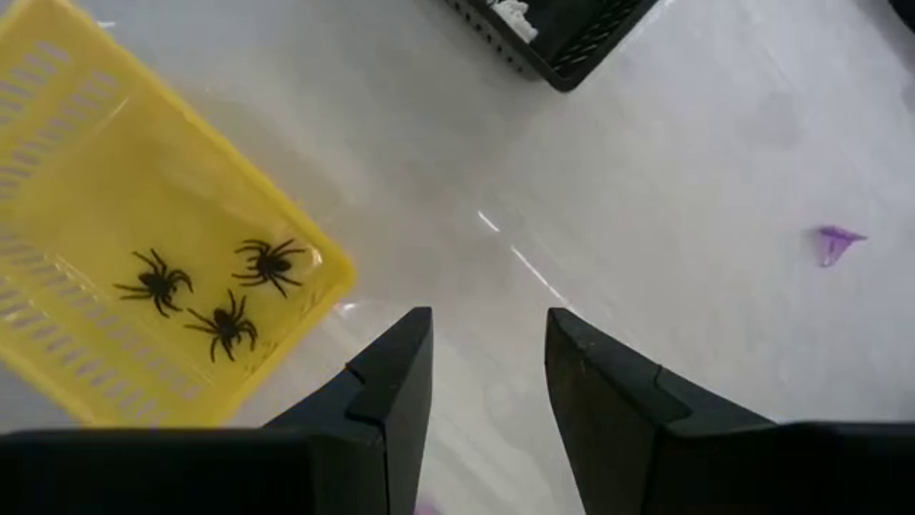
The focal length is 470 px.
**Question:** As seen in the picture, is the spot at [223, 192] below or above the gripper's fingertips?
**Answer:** Above.

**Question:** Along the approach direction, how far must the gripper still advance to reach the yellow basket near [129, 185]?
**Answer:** Approximately 12.1cm.

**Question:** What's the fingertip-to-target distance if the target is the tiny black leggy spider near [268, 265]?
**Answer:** Approximately 15.6cm.

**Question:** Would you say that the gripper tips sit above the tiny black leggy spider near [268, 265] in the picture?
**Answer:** No.

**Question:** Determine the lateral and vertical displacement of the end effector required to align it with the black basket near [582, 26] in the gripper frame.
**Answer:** Right by 5.4cm and up by 8.2cm.

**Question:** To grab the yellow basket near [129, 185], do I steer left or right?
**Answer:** Left.

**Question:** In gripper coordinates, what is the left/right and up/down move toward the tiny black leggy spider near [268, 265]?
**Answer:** Left by 10.2cm and down by 2.8cm.

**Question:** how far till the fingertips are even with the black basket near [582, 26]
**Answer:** Approximately 16.4cm.

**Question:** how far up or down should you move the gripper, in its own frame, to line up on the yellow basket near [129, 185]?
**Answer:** Up by 1.0cm.

